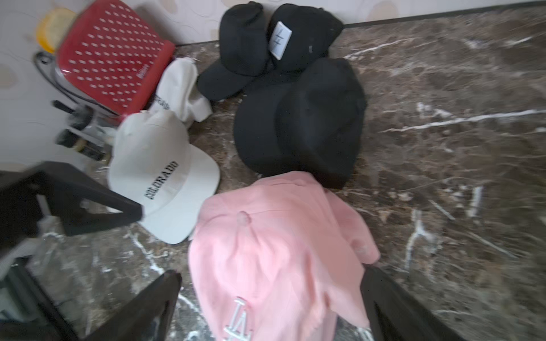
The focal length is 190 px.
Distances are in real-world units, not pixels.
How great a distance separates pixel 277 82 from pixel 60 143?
528mm

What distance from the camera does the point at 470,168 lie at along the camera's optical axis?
0.241 metres

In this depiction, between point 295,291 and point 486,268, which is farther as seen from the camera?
point 486,268

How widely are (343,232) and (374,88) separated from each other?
23.9 centimetres

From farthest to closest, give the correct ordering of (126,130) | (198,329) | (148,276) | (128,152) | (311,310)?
(126,130), (148,276), (128,152), (198,329), (311,310)

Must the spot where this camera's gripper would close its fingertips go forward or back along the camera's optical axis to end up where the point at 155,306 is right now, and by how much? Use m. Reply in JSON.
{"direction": "back", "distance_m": 0.019}

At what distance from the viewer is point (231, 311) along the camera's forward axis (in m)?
0.208

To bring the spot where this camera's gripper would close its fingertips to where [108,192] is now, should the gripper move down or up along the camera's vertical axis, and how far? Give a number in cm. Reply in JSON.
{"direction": "up", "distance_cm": 3.1}

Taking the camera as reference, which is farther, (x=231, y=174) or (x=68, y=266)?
(x=68, y=266)

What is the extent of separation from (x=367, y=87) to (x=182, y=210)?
39.6 cm

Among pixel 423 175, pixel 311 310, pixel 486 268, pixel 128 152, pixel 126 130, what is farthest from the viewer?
pixel 126 130

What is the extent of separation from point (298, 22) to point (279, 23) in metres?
0.036

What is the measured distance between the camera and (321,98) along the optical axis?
0.260m

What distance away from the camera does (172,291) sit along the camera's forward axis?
0.293 ft

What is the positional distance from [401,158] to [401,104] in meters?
0.088

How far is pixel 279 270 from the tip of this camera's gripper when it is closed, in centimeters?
10.7

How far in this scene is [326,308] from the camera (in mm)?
176

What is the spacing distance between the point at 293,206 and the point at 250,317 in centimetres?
12.0

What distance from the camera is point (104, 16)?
0.457m

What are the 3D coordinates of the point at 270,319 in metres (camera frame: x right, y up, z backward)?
(-0.002, -0.140, -0.191)

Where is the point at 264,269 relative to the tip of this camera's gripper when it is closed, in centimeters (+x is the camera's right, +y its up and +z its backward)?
(-0.9, -4.8, -10.7)

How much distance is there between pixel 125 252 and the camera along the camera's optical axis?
0.397 metres

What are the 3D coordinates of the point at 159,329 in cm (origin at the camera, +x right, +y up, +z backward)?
(-4.7, -6.3, -8.0)

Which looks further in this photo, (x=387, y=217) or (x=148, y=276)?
(x=148, y=276)

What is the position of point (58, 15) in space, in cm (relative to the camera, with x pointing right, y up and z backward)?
(-48.7, 32.6, -43.3)

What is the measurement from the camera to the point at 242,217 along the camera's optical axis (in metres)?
0.210

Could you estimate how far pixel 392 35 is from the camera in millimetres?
353
